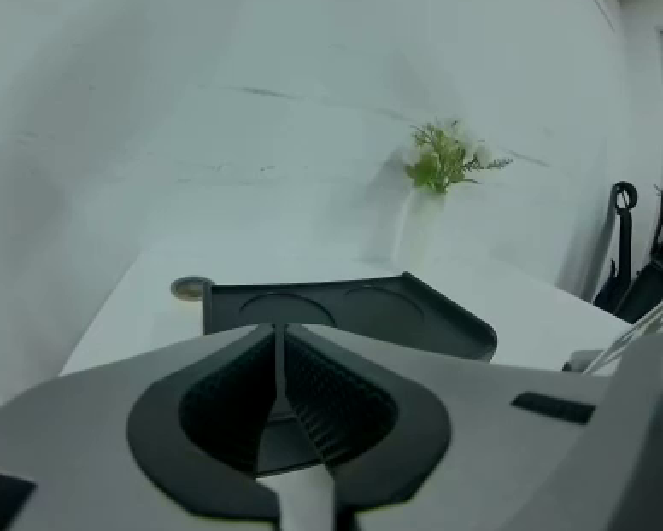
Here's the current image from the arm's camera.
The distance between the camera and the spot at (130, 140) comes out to 0.298 m.
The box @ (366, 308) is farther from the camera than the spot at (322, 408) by 0.164 m.
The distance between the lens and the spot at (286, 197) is 0.447 m.
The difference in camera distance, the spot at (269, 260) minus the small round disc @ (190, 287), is 0.133 m.
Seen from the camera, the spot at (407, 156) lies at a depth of 0.414 m.
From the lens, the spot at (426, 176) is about 0.412 m away.
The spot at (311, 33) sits 0.332 m from the camera.
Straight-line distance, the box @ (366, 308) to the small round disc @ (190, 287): 0.250 m.
